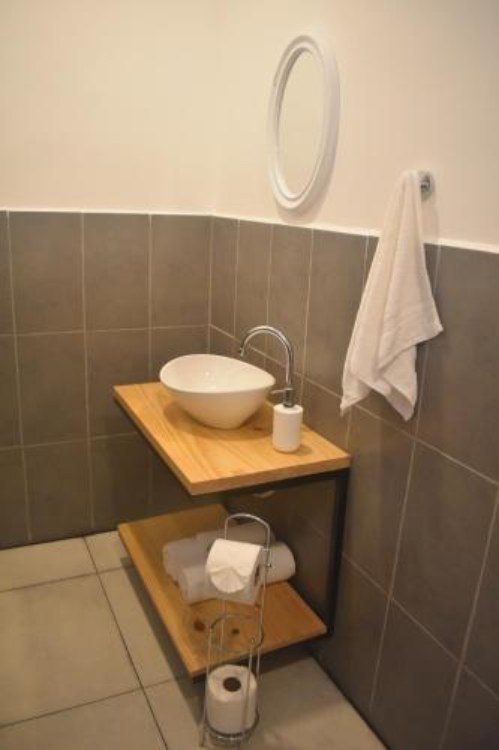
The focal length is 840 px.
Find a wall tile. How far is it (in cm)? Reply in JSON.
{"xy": [442, 545], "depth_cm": 190.2}
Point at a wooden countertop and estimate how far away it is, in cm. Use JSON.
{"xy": [222, 446], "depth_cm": 221.4}
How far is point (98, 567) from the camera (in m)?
2.782
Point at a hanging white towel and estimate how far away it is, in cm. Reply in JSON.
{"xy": [393, 309], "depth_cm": 184.6}
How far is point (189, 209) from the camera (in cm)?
278.9
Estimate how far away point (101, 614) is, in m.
2.555
